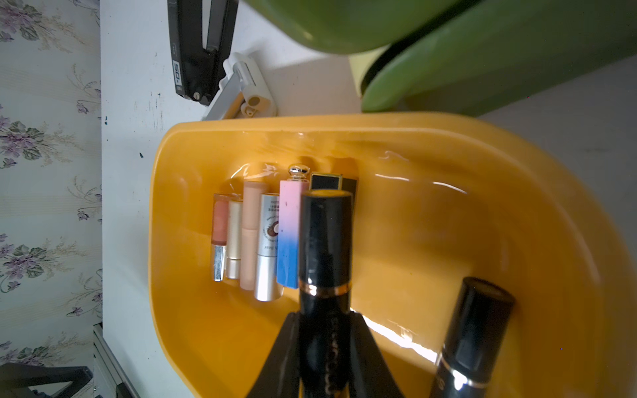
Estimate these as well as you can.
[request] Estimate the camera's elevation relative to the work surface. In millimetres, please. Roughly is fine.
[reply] It's 138 millimeters up.
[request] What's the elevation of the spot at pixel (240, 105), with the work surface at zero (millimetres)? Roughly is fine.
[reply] Its height is 19 millimeters.
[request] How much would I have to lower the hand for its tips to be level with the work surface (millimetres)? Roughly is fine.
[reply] The tips are 60 millimeters up.
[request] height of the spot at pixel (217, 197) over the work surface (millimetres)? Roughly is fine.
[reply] It's 21 millimeters up.
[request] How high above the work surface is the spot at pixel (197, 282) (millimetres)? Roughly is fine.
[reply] Its height is 33 millimeters.
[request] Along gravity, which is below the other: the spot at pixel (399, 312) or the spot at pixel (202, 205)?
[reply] The spot at pixel (399, 312) is lower.
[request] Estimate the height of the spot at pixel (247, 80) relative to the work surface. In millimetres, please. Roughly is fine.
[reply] Its height is 23 millimeters.
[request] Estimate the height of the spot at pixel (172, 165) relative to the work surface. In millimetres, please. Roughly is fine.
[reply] It's 56 millimeters up.
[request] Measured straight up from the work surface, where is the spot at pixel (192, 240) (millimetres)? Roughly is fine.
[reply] It's 35 millimeters up.
